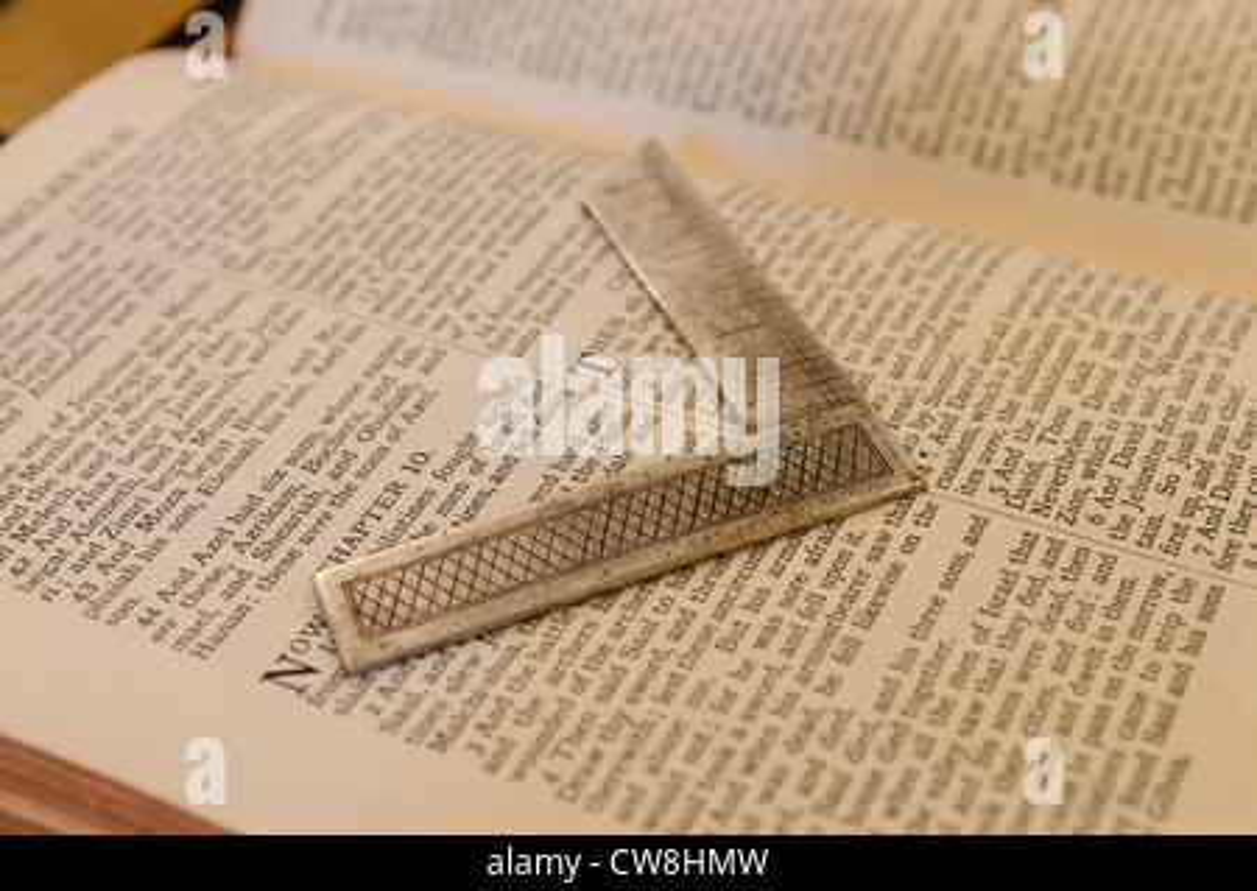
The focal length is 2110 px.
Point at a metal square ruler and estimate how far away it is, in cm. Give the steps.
Pixel: (652, 495)
Opposite edges: (350, 668), (803, 328)
Size in the image = √((803 - 350)² + (668 - 328)²) = 566 px
Physical size ≈ 6.3 cm
Distance = focal length × physical size / size in the image = 2110 × 6.3 / 566 = 23.5 cm
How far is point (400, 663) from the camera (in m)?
0.222
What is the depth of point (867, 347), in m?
0.258
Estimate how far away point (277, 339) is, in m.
0.262
